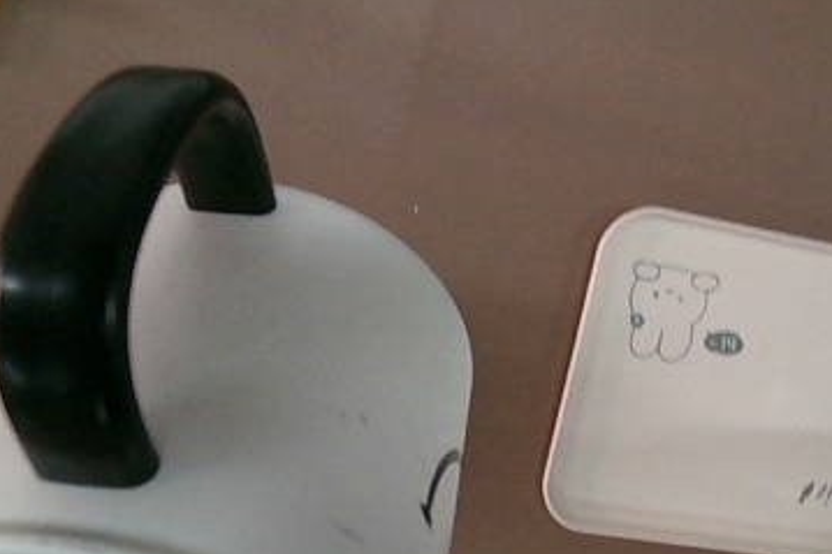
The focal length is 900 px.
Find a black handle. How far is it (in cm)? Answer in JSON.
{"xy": [105, 274], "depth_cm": 9.6}
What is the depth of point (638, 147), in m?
0.558
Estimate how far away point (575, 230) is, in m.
0.563
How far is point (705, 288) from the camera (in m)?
0.581
